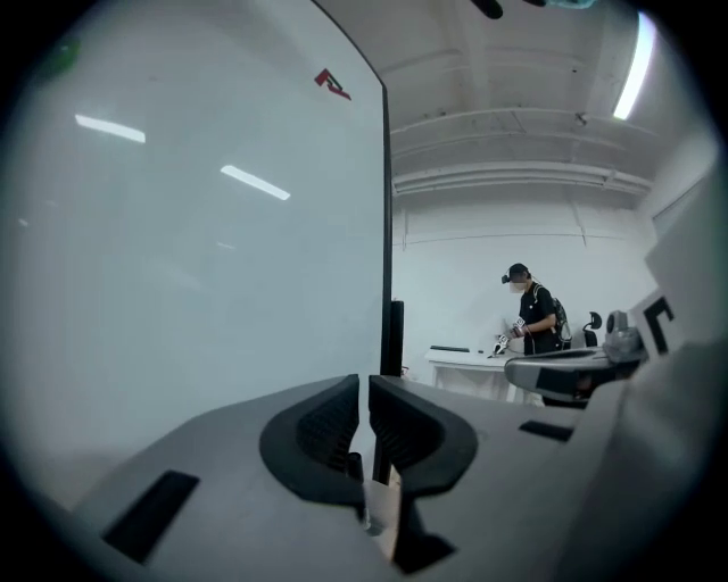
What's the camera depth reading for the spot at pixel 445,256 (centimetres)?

Roughly 216.2 centimeters.

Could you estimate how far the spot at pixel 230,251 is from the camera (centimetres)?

Close to 7.5 centimeters.

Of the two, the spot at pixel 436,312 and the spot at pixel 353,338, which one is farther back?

The spot at pixel 436,312 is farther.

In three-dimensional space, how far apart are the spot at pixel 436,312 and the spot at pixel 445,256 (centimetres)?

Somewhere around 76.0 centimeters.

